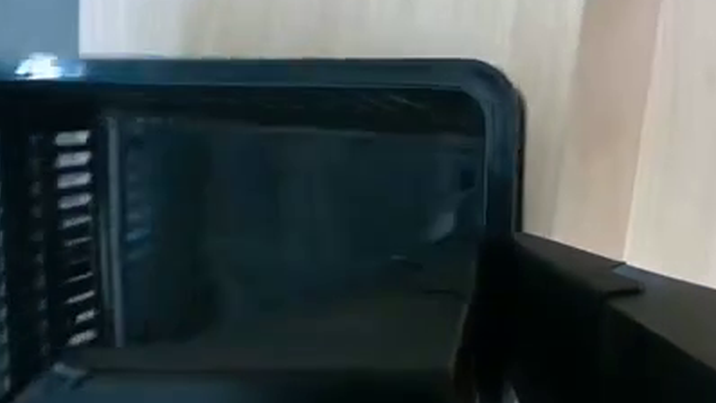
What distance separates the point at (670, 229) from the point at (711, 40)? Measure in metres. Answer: 0.112 metres.
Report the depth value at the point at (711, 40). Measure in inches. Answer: 11.9 inches.
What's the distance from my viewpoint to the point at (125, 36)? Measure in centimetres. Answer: 44.5 centimetres.
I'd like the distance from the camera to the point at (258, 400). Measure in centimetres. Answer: 3.8 centimetres.
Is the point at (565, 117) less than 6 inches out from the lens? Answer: No.
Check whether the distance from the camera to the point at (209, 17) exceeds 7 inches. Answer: Yes.
